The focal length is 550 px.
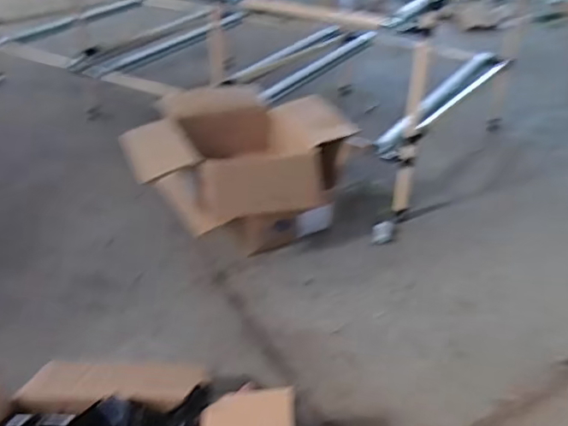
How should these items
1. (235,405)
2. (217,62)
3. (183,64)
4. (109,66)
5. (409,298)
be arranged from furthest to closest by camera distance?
1. (183,64)
2. (109,66)
3. (217,62)
4. (409,298)
5. (235,405)

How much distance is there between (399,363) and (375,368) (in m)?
0.047

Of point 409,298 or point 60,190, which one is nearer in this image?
point 409,298

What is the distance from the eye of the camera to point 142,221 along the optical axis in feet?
5.035

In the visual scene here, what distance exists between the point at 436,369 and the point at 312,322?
0.281m

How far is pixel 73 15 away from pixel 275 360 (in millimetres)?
1549

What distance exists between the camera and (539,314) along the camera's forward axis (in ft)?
4.196

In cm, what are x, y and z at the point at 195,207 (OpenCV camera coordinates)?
(-21.1, -1.3, 131.0)

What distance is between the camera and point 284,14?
268.3 cm

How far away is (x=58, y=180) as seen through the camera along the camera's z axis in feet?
5.153

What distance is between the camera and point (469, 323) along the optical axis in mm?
1265

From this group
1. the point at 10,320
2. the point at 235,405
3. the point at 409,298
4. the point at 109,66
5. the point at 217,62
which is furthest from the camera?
the point at 109,66

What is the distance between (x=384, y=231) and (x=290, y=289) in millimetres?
338

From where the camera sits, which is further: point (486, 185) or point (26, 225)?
point (486, 185)

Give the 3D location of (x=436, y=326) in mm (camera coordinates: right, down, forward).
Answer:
(347, 258, 1250)

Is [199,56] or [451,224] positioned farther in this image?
[199,56]

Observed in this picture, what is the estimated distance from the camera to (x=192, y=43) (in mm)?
2356

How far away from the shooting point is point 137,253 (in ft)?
4.621

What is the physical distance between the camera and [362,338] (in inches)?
46.88

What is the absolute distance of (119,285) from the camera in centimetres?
129.5

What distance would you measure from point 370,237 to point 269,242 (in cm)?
27.6

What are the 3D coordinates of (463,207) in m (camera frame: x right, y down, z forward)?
(0.531, -0.016, 1.628)

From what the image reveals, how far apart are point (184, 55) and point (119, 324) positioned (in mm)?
1479
